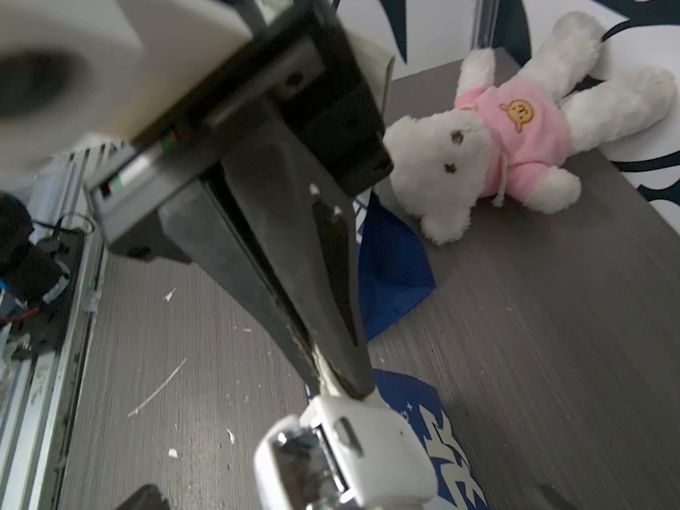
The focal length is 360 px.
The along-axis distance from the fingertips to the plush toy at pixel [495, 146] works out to 15.1 in.
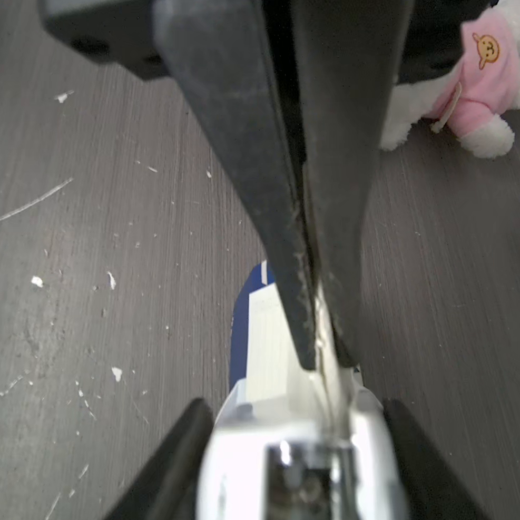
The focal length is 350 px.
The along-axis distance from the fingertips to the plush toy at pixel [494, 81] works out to 14.6 in.
